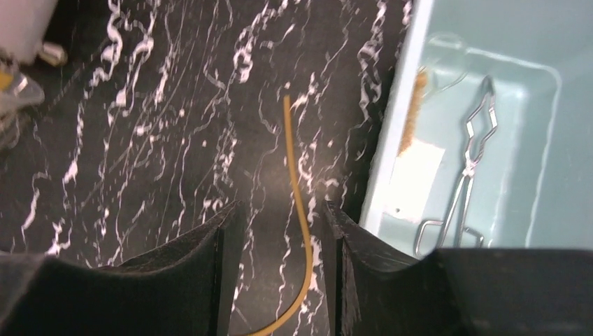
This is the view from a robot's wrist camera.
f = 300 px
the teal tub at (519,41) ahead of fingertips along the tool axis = 229 mm
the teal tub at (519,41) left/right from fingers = 251 mm to the right
